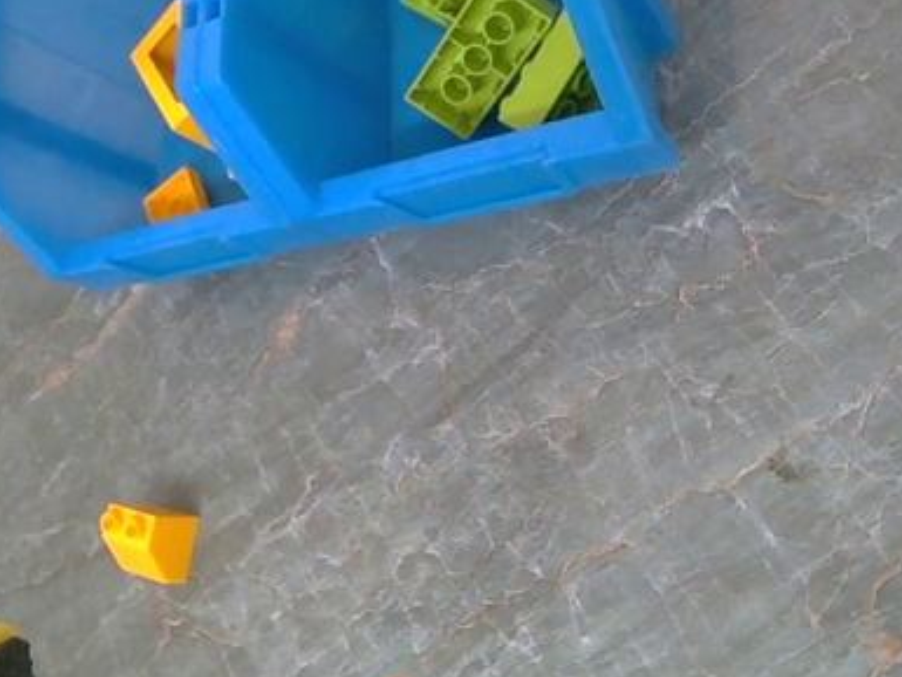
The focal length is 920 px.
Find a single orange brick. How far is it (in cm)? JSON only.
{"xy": [151, 539], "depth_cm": 41.5}
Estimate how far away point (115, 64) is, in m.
0.48
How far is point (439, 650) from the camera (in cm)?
36.7
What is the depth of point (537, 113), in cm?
35.3
